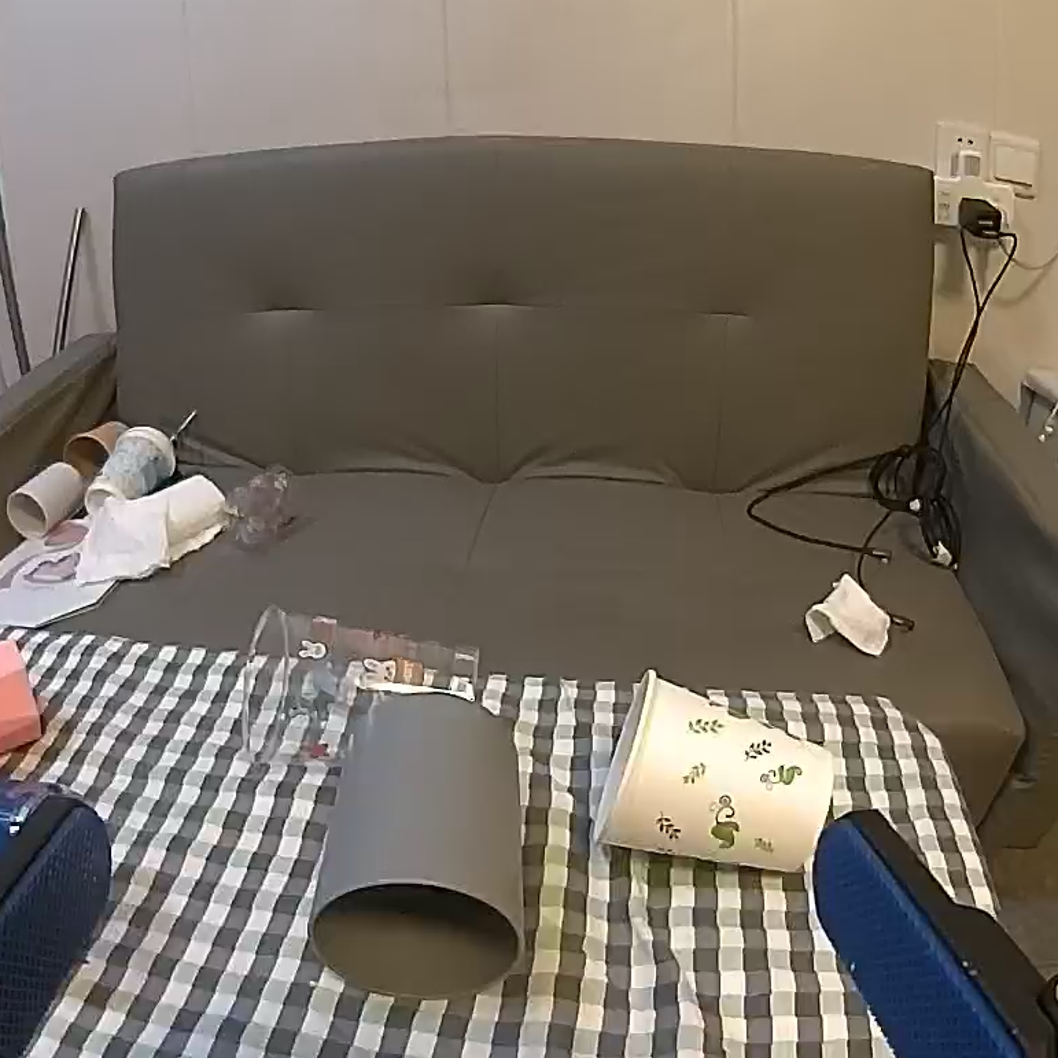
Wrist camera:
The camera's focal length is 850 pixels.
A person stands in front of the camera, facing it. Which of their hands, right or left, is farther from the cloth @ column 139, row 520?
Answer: left
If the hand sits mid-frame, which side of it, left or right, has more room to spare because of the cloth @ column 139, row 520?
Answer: right
